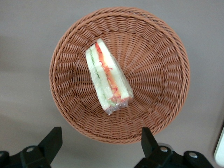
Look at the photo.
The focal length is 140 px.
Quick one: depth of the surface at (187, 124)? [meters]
0.364

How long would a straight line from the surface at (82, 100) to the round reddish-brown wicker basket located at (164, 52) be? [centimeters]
22.1

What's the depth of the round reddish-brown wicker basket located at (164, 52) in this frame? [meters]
0.288

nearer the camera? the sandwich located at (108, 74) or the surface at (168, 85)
sandwich located at (108, 74)

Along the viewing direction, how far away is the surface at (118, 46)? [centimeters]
30.2

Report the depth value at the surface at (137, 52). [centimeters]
30.3

